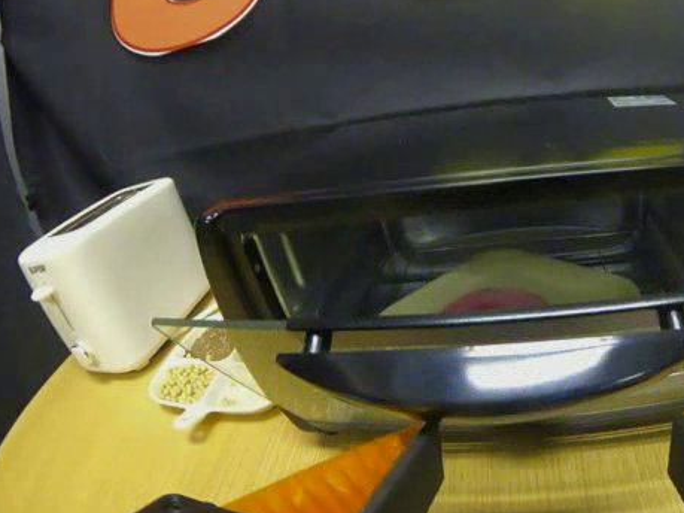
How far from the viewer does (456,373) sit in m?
0.12

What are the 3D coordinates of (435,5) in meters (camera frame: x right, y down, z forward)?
(0.077, -0.311, 0.456)

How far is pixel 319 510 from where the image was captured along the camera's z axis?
104mm

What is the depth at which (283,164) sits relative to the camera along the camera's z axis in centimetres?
57.1

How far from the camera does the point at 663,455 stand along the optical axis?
0.646 feet

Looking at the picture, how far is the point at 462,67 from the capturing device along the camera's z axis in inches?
18.56

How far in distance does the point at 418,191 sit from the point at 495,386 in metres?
0.10

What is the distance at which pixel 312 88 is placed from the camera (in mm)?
528

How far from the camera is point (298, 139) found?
1.818ft

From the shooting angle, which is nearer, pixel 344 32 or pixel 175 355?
pixel 175 355

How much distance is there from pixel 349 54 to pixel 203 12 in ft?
0.73

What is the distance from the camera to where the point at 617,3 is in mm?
390

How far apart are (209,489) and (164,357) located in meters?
0.20

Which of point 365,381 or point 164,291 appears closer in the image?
point 365,381

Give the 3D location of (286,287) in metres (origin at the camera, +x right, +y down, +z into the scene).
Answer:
(-0.031, 0.019, 0.264)

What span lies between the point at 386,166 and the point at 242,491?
249 millimetres

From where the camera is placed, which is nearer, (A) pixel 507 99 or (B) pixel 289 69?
(A) pixel 507 99

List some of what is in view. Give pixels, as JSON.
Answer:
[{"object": "white toaster", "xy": [111, 272]}]
